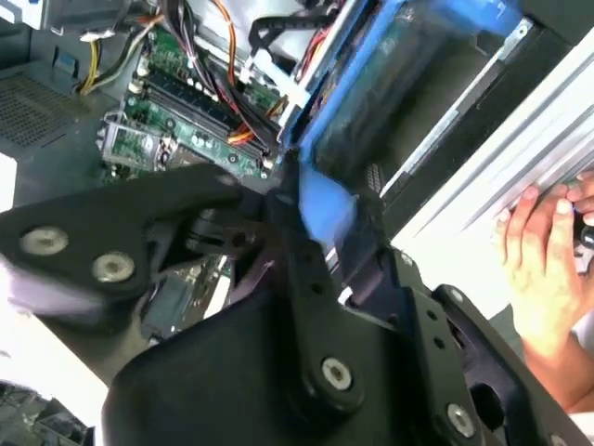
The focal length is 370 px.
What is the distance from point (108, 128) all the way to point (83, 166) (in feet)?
0.17

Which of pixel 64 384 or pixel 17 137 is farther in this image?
pixel 17 137

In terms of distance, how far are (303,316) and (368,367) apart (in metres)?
0.02

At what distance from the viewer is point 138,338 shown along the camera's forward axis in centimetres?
6.8

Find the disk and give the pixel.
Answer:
(394, 80)

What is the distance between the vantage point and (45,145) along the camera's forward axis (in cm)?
29.8

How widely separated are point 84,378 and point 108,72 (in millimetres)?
378

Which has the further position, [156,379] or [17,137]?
[17,137]

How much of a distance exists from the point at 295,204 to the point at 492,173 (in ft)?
1.16

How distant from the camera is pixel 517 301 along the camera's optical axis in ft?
1.43

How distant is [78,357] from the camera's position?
0.06 m

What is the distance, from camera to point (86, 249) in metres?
0.07

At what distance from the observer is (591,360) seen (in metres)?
0.51

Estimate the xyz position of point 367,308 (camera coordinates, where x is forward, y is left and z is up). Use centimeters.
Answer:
(11.8, -2.3, -2.8)

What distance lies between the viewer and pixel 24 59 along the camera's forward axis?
0.37m

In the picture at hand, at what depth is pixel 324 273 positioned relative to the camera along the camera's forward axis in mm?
86

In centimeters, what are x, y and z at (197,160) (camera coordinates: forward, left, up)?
(41.1, 11.0, 6.8)

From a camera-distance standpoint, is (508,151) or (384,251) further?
(508,151)
